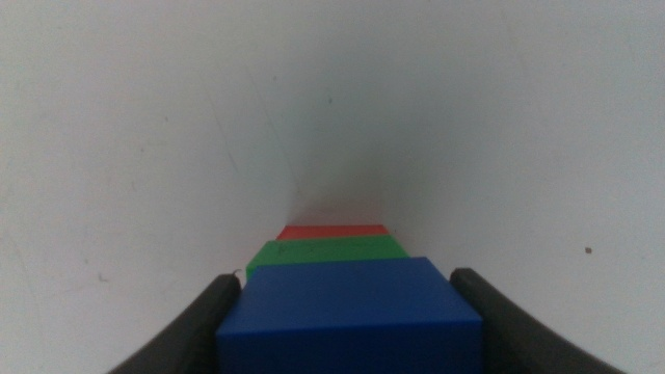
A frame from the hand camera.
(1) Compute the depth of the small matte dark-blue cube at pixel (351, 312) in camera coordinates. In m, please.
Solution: That's 0.104 m.
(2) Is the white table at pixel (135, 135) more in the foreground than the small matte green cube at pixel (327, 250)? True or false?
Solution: false
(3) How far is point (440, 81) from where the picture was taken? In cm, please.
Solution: About 23.3 cm from the camera.
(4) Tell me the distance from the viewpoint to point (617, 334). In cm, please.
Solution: Maybe 23.9 cm.
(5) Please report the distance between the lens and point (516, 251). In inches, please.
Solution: Looks like 9.3 in.
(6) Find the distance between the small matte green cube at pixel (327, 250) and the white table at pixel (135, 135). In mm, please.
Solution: About 116 mm.
